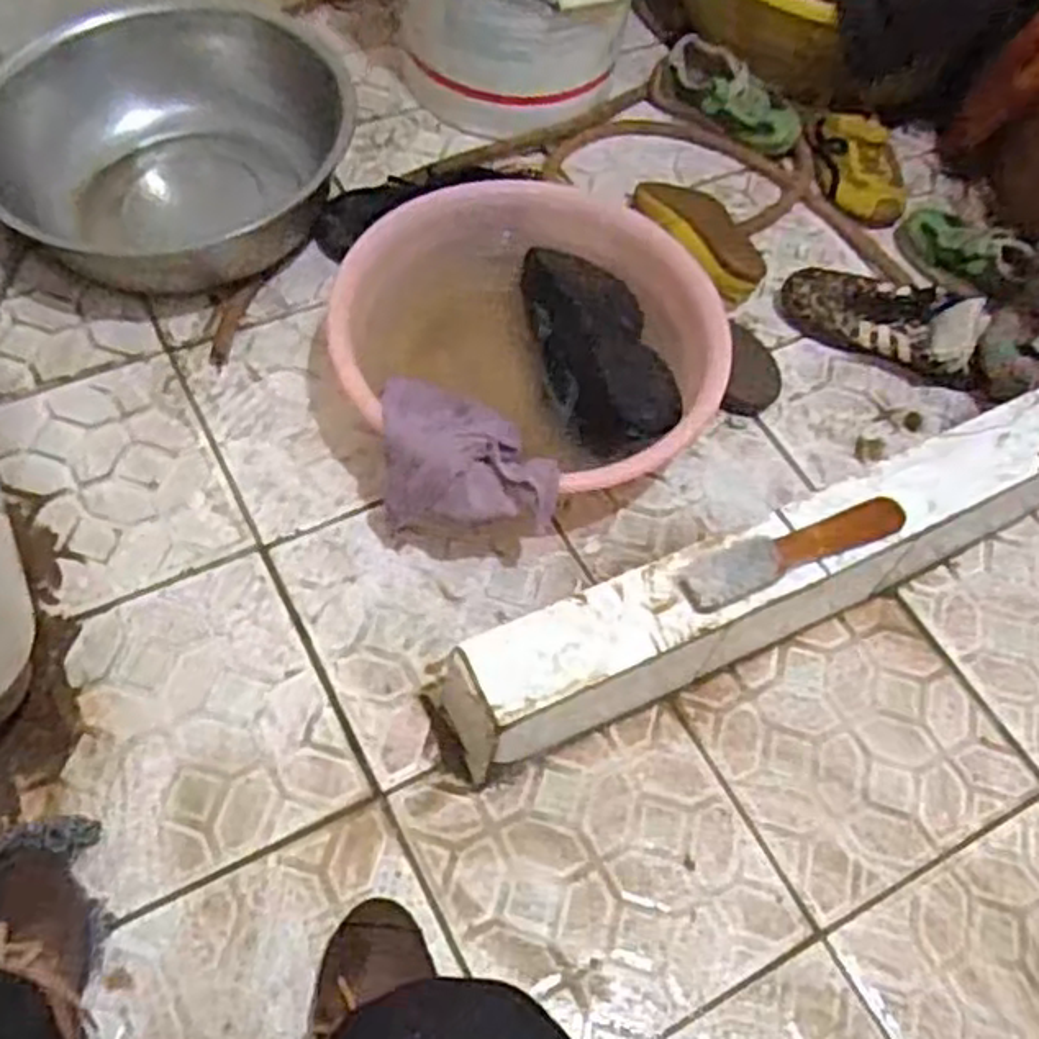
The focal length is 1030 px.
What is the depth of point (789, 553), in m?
0.808
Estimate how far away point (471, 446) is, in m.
0.861
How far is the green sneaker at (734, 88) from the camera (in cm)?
125.3
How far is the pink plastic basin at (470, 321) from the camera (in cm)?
99.1
